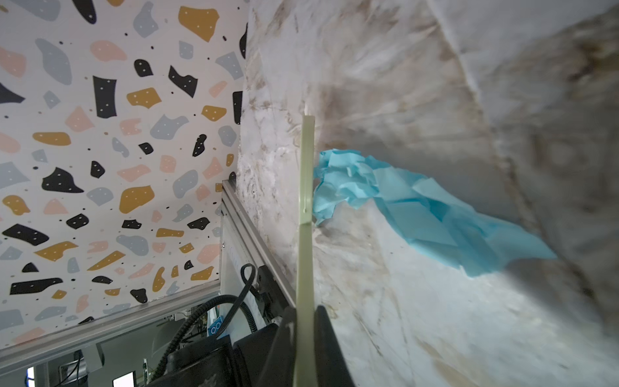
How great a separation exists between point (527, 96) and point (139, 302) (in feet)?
2.23

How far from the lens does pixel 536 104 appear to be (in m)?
0.09

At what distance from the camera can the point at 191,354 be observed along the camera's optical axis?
0.19m

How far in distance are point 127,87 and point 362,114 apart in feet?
1.15

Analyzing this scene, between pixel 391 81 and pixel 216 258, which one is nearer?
pixel 391 81

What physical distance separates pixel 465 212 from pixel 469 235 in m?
0.01

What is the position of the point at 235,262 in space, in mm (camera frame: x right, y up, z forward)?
(-147, -128, 437)

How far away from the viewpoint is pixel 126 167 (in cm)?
36.1

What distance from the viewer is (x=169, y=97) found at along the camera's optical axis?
1.140 ft

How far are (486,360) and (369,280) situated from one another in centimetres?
7.3

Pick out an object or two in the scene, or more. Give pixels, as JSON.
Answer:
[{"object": "light blue scrap", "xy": [403, 201]}]

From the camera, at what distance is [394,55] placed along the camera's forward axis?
13.5cm

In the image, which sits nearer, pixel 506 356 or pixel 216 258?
pixel 506 356

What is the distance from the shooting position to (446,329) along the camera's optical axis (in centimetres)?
12.7

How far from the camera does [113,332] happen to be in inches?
17.97

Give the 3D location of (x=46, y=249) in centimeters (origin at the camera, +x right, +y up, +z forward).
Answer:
(-43.2, -8.6, 35.3)

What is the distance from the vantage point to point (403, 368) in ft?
0.50

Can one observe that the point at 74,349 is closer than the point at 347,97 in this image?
No
